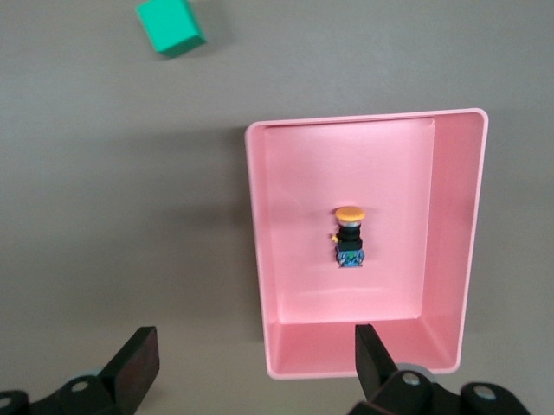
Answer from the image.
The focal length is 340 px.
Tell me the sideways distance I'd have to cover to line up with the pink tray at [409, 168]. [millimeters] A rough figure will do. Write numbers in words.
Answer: One hundred eighty-six millimetres to the right
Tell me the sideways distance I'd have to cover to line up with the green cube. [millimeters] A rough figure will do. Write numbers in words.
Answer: One hundred three millimetres to the left
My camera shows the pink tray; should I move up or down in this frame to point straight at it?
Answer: Up
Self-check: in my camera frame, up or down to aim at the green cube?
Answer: Up
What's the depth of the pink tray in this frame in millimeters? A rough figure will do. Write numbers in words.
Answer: Four hundred forty-four millimetres
